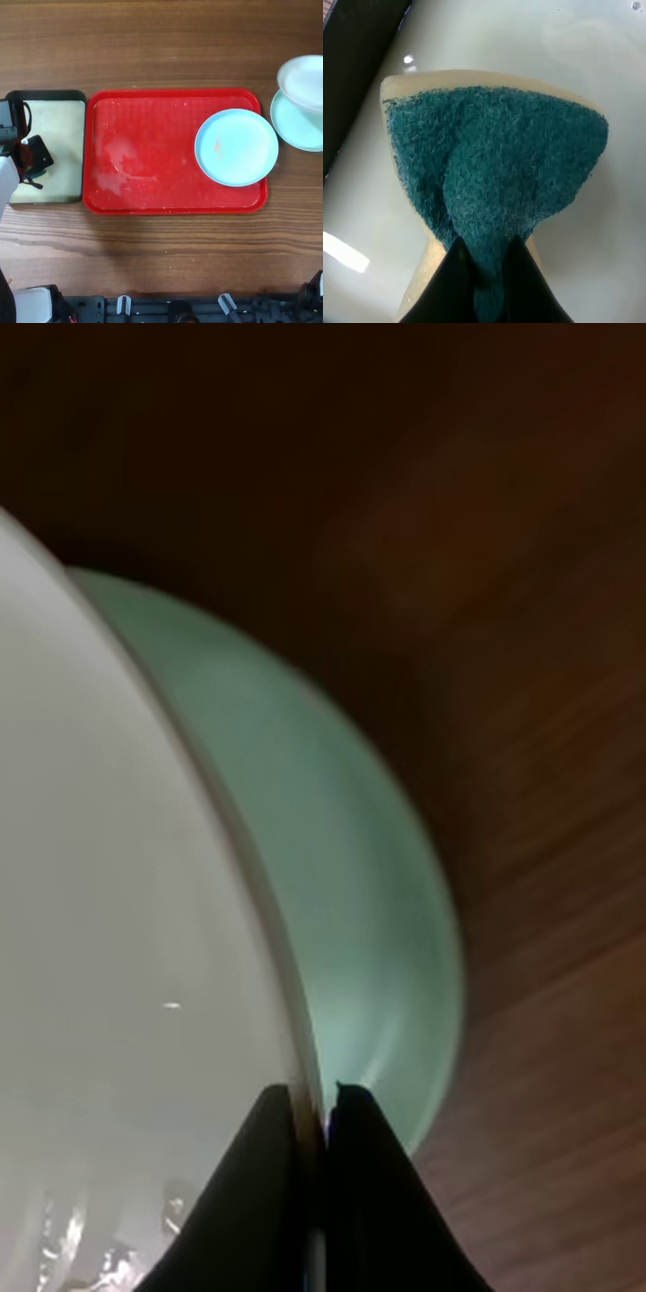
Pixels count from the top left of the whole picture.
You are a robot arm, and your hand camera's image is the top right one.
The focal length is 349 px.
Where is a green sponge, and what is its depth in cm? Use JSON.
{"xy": [490, 164], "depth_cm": 8.9}
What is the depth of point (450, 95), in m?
0.088
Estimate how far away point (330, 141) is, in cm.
13.4
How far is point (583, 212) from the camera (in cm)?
14.4
